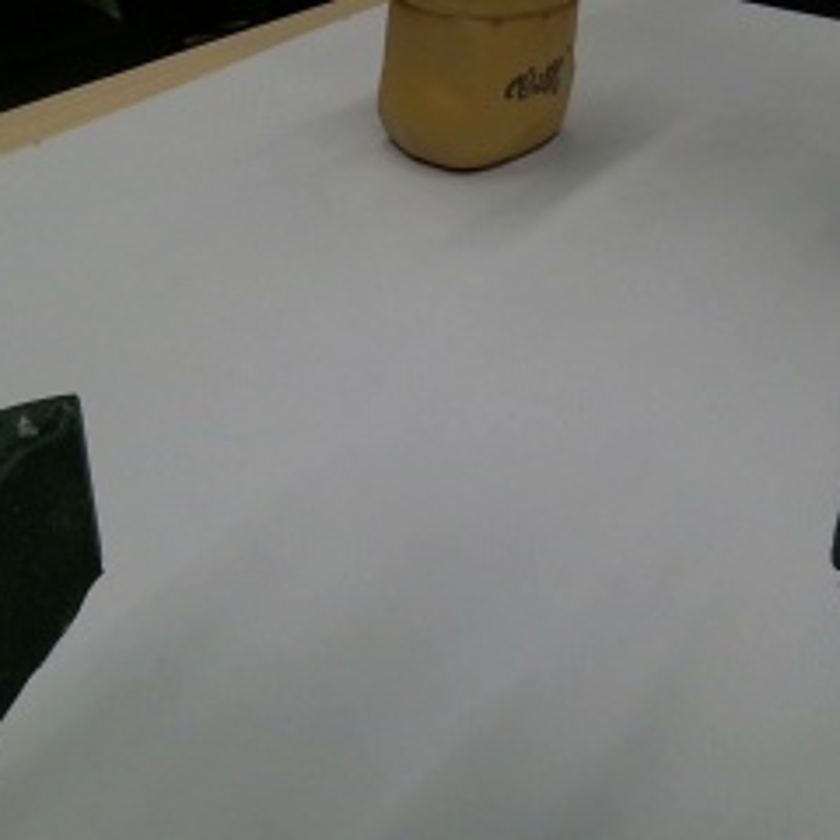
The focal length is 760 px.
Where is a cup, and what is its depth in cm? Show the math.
Location: (477, 82)
Edge pixels: (379, 85), (568, 85)
Size in the image = 568 − 379 = 189 px
Real size ≈ 7.8 cm
Depth = focal length × real size ÷ size in the image = 760 × 7.8 ÷ 189 = 31.4 cm
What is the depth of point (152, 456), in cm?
20.5
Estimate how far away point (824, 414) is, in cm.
21.3
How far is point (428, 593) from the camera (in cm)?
17.4
